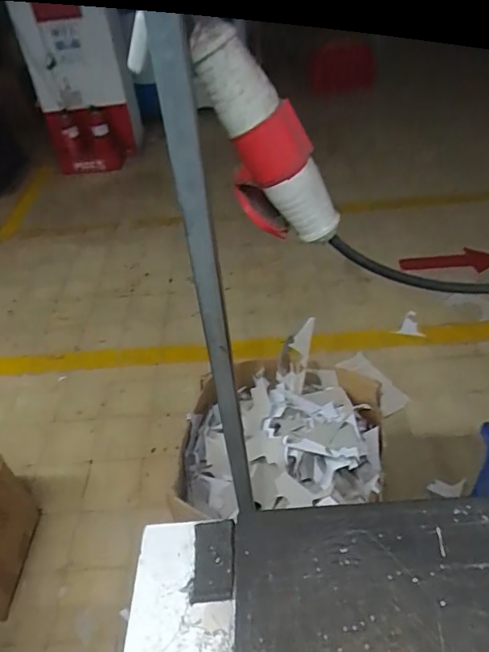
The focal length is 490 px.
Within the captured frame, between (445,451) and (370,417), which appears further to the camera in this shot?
(445,451)

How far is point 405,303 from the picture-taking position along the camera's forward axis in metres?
2.147

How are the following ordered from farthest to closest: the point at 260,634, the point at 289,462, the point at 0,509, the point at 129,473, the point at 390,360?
1. the point at 390,360
2. the point at 129,473
3. the point at 0,509
4. the point at 289,462
5. the point at 260,634

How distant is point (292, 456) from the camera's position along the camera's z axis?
4.303 ft

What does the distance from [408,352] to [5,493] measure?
1.590m

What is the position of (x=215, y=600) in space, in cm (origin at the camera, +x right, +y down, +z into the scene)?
(-3.1, 29.4, 52.8)

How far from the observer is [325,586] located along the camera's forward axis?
19.95 inches

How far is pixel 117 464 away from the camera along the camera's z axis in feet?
6.274

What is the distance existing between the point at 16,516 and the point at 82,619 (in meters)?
0.370

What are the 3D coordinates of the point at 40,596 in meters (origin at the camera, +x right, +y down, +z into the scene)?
(-0.638, 0.847, 1.545)

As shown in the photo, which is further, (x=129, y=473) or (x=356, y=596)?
(x=129, y=473)

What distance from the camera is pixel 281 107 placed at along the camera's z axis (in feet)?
1.441

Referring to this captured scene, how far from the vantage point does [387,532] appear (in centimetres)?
53.8

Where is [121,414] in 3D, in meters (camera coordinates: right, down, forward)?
(-0.524, 0.376, 2.108)

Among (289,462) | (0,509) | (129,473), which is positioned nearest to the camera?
(289,462)

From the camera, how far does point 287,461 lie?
1313 millimetres

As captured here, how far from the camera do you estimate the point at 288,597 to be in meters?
0.502

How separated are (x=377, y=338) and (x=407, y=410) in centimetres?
35.6

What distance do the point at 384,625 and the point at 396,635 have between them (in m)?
0.013

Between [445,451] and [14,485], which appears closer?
[14,485]

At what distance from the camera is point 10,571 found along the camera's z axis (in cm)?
148.3

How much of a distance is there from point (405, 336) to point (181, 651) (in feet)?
5.896

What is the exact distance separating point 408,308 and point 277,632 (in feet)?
6.034
